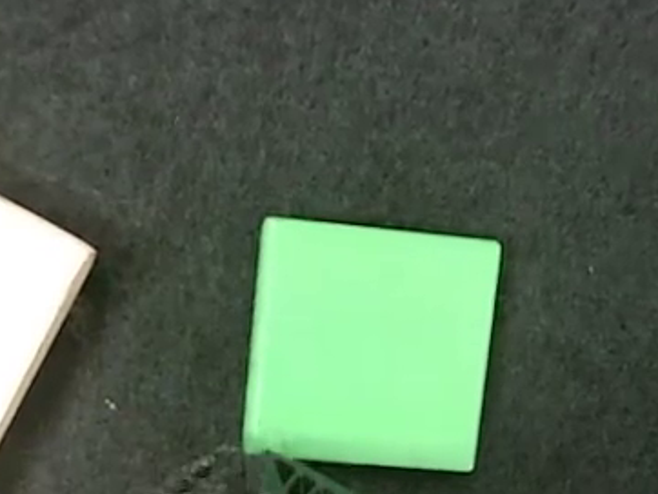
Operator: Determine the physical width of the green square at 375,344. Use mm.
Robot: about 37 millimeters
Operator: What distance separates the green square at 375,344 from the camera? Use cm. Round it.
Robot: about 13 centimeters
